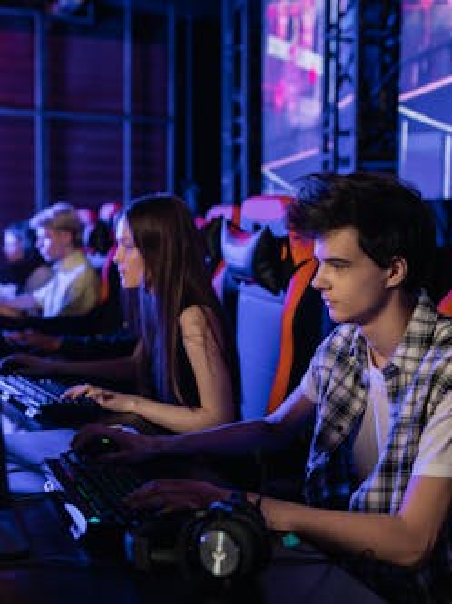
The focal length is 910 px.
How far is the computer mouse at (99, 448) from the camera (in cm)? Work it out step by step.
Edge pixels: (78, 452), (114, 443)
True size parallel to the image plane: about 6.3 cm
Apparent size = sqrt((114 - 78)^2 + (452 - 443)^2) = 37 px
Depth = focal length * true size / apparent size = 910 * 6.3 / 37 = 154.9 cm
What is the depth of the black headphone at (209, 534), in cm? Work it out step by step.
Edge pixels: (132, 561), (264, 520)
True size parallel to the image plane: about 14.9 cm
Apparent size = sqrt((264 - 132)^2 + (561 - 520)^2) = 138 px
Depth = focal length * true size / apparent size = 910 * 14.9 / 138 = 98.3 cm
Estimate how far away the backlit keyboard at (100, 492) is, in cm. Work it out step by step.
Edge pixels: (47, 480), (145, 480)
True size parallel to the image plane: about 13.5 cm
Apparent size = 145 - 47 = 98 px
Depth = focal length * true size / apparent size = 910 * 13.5 / 98 = 125.4 cm
